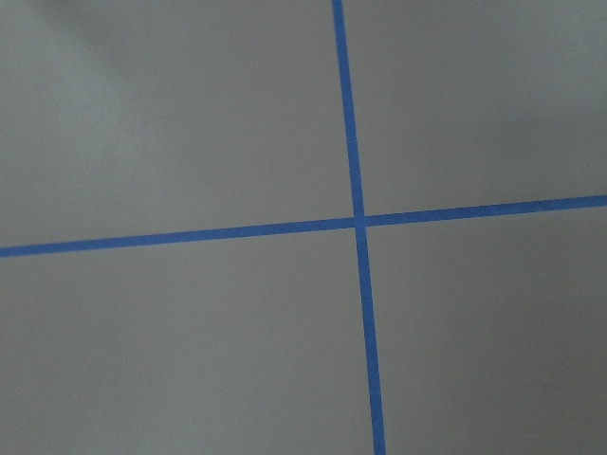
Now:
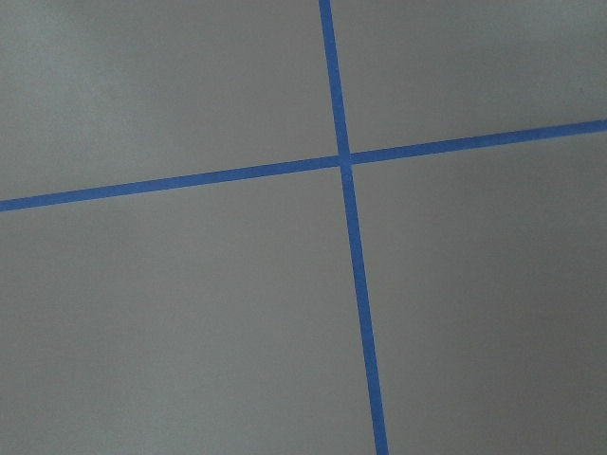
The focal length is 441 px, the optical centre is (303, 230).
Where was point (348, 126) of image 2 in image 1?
[364, 190]
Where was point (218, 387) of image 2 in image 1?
[229, 434]
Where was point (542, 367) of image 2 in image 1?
[546, 433]
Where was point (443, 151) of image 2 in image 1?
[453, 217]
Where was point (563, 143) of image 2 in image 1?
[570, 215]
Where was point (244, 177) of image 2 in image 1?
[264, 234]
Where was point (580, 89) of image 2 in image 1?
[588, 164]
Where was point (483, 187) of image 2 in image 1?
[491, 254]
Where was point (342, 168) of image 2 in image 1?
[357, 229]
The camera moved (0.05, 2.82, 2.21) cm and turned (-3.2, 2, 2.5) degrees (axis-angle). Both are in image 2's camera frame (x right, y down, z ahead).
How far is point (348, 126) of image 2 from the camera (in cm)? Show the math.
Same point in image 1: (364, 190)
Lens distortion: small
Corrected for the turn = (364, 190) rotated by (3.2, -2, -2.5) degrees = (346, 163)
Disparity in y = 163 - 126 = 37 px
Pixels from centre = 163 - 230 = -67 px
Depth = (focal length * move down - pixels from centre * move ahead) / disparity = (441 * 2.82 - (-67) * 2.21) / 37 = (1243.62 - (-148.07)) / 37 = 1391.69 / 37 = 37.6 cm
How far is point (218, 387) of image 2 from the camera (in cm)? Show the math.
Same point in image 1: (229, 434)
Lens distortion: small
Corrected for the turn = (229, 434) rotated by (3.2, -2, -2.5) degrees = (223, 409)
Disparity in y = 409 - 387 = 22 px
Pixels from centre = 409 - 230 = 179 px
Depth = (focal length * move down - pixels from centre * move ahead) / disparity = (441 * 2.82 - 179 * 2.21) / 22 = (1243.62 - 395.59) / 22 = 848.03 / 22 = 38.5 cm
